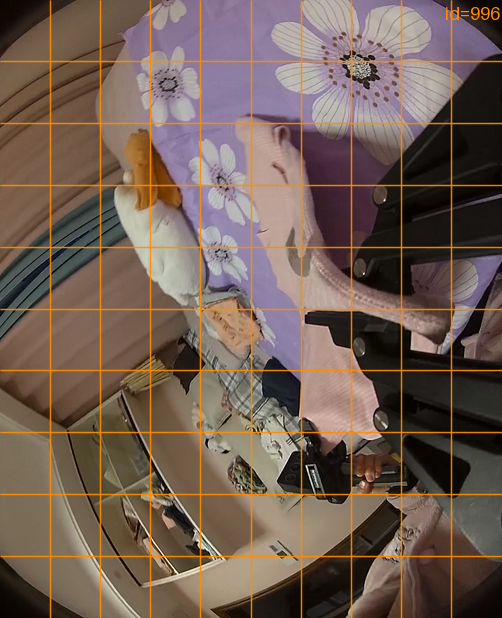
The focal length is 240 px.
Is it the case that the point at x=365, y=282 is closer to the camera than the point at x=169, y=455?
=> Yes.
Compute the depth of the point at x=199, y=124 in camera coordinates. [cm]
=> 44.1
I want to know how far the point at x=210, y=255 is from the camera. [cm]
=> 83.8
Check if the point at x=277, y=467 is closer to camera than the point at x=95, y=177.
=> No.
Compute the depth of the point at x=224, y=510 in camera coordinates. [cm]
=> 125.7
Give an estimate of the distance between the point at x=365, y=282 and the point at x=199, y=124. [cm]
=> 59.3
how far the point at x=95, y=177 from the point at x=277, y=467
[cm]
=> 203.3
